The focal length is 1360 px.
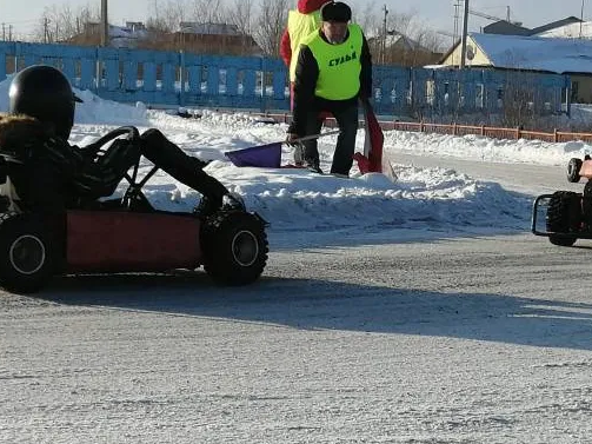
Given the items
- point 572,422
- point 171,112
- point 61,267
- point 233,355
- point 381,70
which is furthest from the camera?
point 381,70

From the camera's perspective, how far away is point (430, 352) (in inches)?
243

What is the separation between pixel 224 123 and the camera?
3653 centimetres

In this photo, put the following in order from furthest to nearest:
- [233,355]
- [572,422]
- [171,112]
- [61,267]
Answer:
[171,112] > [61,267] > [233,355] > [572,422]

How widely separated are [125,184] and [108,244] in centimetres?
565

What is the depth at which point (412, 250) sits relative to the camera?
34.4ft

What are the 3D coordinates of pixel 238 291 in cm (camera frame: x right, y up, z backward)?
(-33, -40, -793)

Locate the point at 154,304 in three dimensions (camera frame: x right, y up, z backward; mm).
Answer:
(-756, -442, -7336)

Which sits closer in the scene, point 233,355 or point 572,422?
point 572,422

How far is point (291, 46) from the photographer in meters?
15.2

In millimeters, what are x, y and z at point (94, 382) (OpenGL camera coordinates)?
(-783, -624, -5338)

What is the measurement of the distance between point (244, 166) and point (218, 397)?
31.6 feet

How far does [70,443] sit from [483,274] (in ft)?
16.5

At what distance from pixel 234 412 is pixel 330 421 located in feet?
1.14

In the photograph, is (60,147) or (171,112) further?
(171,112)

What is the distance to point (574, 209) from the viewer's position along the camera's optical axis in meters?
10.7

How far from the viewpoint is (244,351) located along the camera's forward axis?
6069 mm

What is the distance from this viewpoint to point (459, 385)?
5.46 meters

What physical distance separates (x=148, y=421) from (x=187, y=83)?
44565 millimetres

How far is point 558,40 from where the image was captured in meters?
73.5

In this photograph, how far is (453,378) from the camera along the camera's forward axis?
18.4 feet

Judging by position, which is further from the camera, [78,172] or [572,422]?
[78,172]

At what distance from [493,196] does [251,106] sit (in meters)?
35.1
